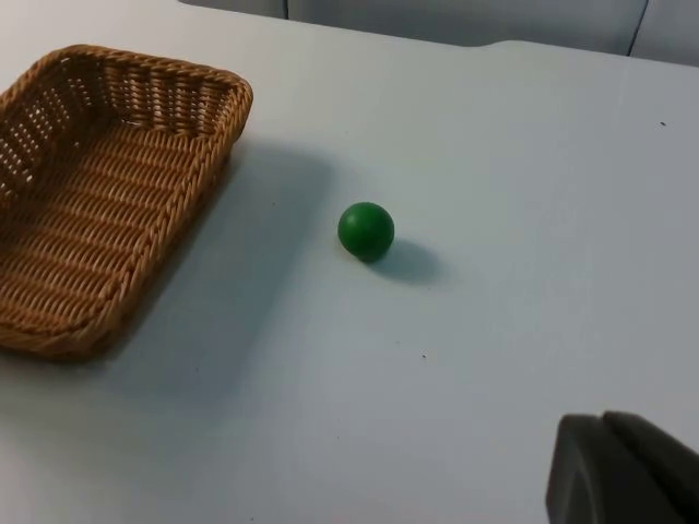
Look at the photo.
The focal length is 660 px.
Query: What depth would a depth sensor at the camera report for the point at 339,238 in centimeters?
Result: 50.5 centimeters, roughly.
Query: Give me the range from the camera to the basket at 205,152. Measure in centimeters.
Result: Around 51.5 centimeters.
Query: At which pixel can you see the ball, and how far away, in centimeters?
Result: 364,231, 48.6 centimeters
